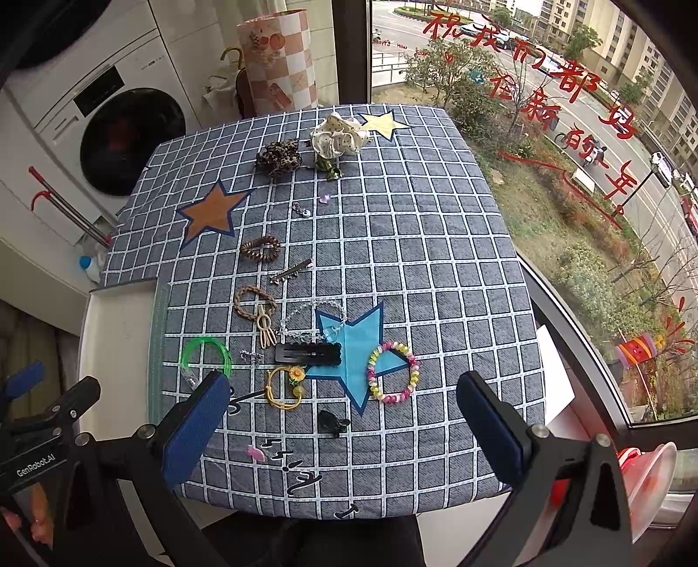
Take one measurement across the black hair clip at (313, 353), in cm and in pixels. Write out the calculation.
True size ≈ 8.2 cm
Opposite edges: (274, 353), (341, 354)
Apparent size = √((341 − 274)² + (354 − 353)²) = 67 px
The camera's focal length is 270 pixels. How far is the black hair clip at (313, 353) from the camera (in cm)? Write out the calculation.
Depth = focal length × true size / apparent size = 270 × 8.2 / 67 = 33.0 cm
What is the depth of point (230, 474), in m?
0.267
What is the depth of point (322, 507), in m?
0.250
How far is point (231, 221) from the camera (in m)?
0.402
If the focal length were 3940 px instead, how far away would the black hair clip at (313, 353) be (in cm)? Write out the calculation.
Depth = focal length × true size / apparent size = 3940 × 8.2 / 67 = 482.2 cm
